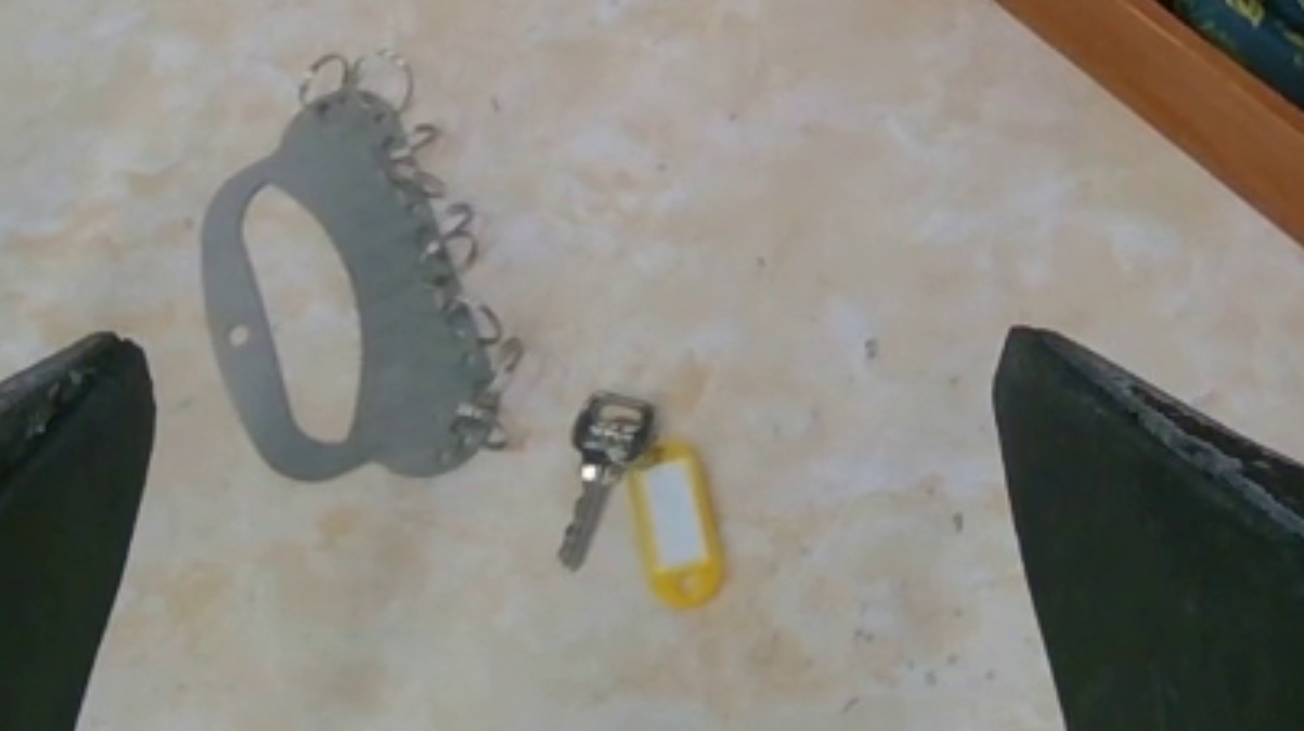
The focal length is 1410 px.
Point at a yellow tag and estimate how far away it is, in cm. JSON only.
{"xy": [674, 518], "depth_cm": 40.4}
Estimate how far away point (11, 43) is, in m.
0.557
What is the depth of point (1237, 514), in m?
0.094
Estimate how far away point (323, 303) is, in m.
0.467
